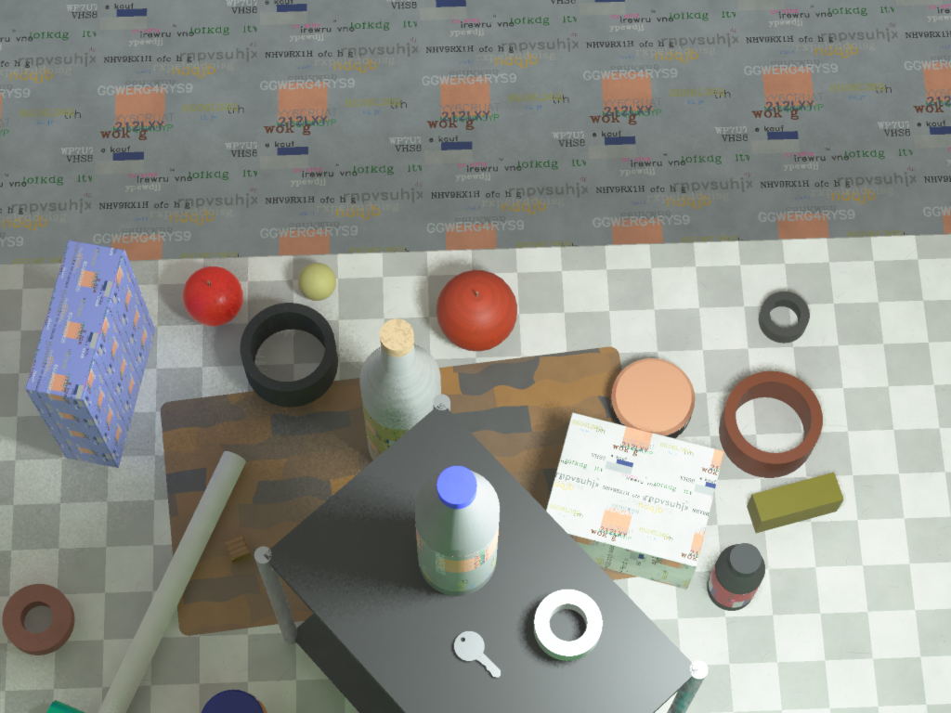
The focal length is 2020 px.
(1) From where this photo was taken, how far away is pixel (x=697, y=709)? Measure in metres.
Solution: 1.97
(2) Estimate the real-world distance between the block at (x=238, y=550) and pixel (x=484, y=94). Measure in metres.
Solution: 1.30
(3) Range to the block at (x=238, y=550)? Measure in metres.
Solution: 2.00
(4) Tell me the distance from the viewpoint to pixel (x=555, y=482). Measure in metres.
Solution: 1.96
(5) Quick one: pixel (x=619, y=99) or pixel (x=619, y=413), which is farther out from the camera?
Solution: pixel (x=619, y=99)
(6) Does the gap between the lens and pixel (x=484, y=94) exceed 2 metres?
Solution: Yes
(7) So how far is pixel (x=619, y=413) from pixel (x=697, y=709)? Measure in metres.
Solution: 0.30
